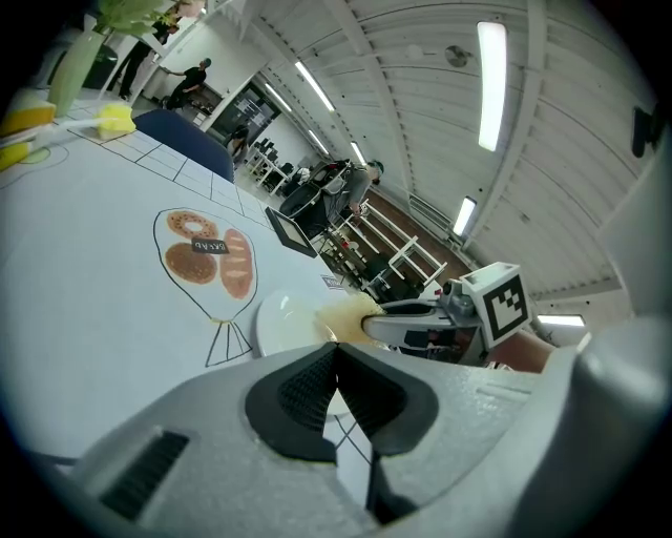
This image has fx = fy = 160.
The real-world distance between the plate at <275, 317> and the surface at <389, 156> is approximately 427 centimetres.
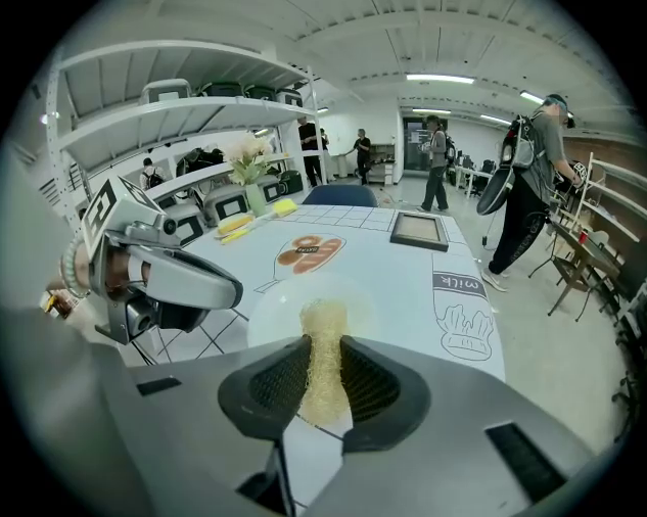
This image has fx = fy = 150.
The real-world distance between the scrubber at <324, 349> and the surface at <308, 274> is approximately 15 centimetres.
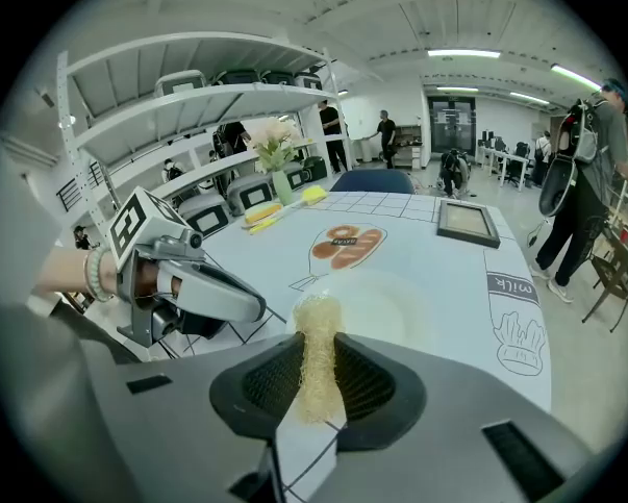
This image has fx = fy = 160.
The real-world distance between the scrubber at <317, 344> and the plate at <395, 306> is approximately 11 centimetres.
